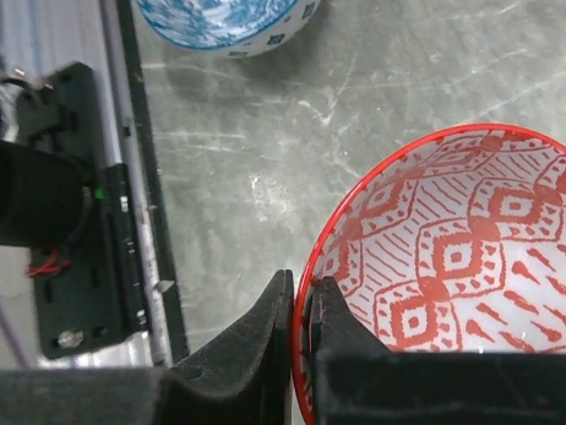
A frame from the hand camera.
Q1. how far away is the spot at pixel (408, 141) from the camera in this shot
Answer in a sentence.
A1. Measured from the camera, the spot at pixel (408, 141) is 26.0 centimeters away.

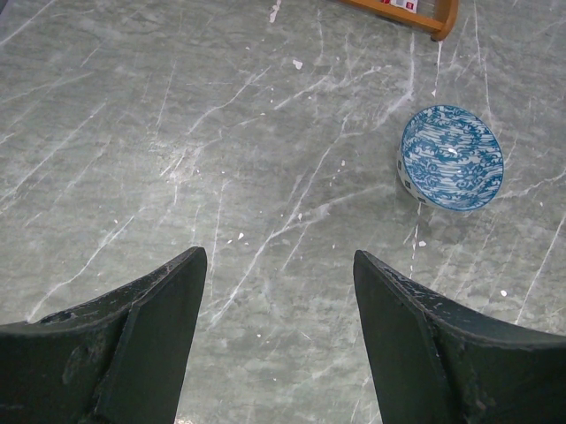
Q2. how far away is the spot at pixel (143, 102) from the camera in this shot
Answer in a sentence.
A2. Measured from the camera, the spot at pixel (143, 102) is 37.7 centimeters away.

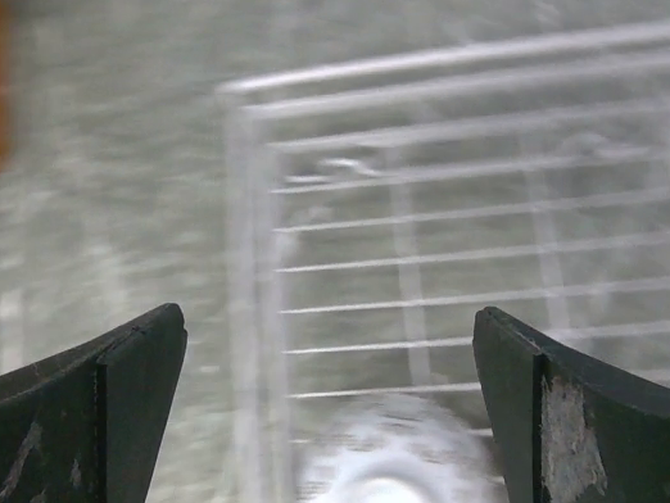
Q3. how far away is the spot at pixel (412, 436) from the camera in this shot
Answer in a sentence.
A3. Measured from the camera, the spot at pixel (412, 436) is 25.4 centimeters away.

